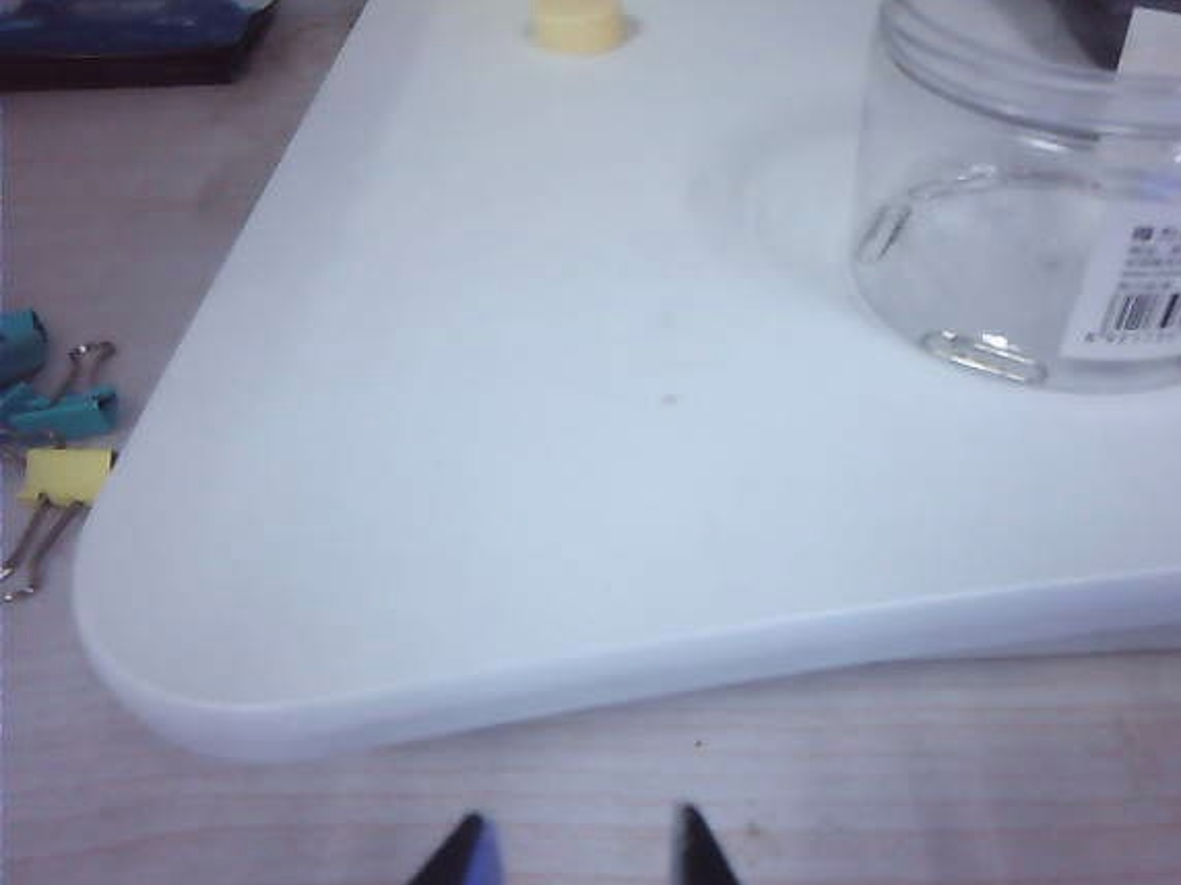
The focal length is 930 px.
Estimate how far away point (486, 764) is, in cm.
20.7
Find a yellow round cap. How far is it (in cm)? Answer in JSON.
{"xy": [575, 17], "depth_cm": 33.3}
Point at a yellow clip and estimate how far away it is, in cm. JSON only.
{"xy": [62, 475], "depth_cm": 27.5}
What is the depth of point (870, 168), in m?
0.211
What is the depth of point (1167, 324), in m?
0.190
